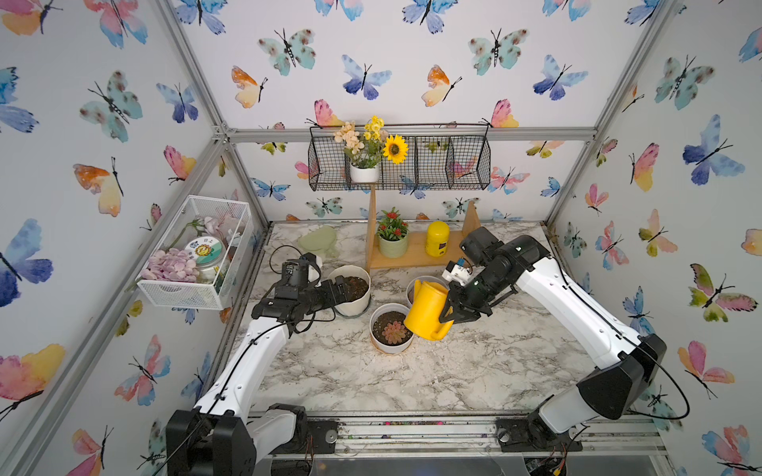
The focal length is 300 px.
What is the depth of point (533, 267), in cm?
50.1
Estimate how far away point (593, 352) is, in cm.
45.1
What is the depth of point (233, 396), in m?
0.426
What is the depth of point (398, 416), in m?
0.799
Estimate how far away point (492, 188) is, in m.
1.156
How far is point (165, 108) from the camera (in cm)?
76.8
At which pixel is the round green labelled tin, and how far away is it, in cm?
(204, 250), 66.6 cm
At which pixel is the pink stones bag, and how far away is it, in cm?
(172, 264), 60.6 cm
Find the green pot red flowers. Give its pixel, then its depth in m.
(392, 231), 0.938 m
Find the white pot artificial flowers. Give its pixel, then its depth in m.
(364, 153), 0.957 m
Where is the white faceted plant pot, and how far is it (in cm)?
(356, 280), 96.1 cm
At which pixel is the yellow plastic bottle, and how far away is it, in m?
(438, 232), 0.960 m
